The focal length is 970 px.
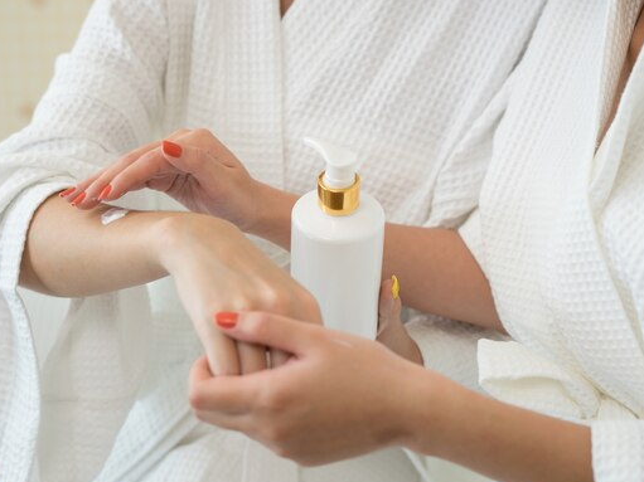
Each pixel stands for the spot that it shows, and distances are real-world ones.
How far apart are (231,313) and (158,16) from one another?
49cm

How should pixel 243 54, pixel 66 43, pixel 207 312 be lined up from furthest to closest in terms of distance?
pixel 66 43
pixel 243 54
pixel 207 312

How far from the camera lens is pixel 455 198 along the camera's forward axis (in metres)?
1.09

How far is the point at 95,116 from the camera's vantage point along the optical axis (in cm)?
106

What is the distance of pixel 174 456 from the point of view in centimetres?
107

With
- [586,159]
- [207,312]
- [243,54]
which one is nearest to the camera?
[207,312]

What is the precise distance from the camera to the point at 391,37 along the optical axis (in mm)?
1124

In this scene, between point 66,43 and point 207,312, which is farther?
point 66,43

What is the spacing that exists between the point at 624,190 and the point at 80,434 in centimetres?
63

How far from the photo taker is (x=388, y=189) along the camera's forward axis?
1.12 metres

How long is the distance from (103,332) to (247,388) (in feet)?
1.26

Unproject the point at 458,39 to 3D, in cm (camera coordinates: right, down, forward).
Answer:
(16, -23, 112)

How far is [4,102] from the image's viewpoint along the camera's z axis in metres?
1.64

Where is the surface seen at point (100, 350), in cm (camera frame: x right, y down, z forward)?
(-24, 12, 106)

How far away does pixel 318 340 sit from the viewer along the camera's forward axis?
0.73 meters

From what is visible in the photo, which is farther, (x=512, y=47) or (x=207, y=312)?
(x=512, y=47)

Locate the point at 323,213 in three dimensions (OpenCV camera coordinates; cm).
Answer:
(0, -2, 84)

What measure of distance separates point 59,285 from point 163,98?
0.98 feet

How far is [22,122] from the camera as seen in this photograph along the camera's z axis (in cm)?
167

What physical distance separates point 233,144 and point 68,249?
260mm

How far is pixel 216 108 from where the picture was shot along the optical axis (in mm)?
1121

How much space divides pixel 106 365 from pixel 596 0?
0.67 meters

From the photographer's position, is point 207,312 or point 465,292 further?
point 465,292
